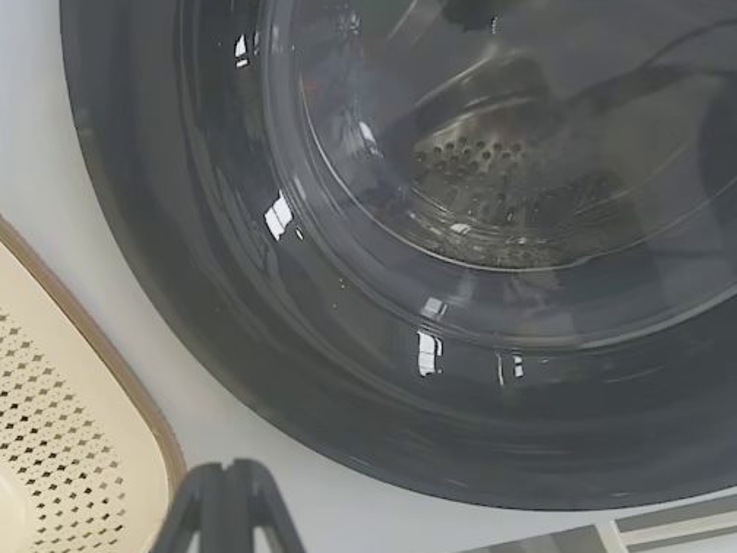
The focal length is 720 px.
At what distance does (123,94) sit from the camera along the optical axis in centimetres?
35.6

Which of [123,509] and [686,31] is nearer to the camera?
[686,31]

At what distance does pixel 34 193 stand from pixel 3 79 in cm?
6.9

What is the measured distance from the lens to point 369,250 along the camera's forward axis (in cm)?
41.7

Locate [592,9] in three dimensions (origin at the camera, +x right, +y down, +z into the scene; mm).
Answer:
(99, -119, 357)

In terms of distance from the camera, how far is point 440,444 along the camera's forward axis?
1.359 ft

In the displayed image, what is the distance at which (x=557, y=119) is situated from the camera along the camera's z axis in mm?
379

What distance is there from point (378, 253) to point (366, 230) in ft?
0.051

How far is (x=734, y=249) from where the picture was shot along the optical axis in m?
0.380

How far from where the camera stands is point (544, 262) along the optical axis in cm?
40.8

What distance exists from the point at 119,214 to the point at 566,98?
235mm

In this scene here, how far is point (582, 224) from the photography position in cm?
39.7

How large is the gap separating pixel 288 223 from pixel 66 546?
10.99 inches

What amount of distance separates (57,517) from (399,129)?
35.8 cm

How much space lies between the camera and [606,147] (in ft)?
1.248

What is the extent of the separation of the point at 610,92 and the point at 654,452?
18.6 cm

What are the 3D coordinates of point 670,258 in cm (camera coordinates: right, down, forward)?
(14.9, -0.7, 39.1)

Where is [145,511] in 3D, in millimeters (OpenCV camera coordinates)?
(-149, 159, 452)

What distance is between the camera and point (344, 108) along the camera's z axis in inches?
15.23
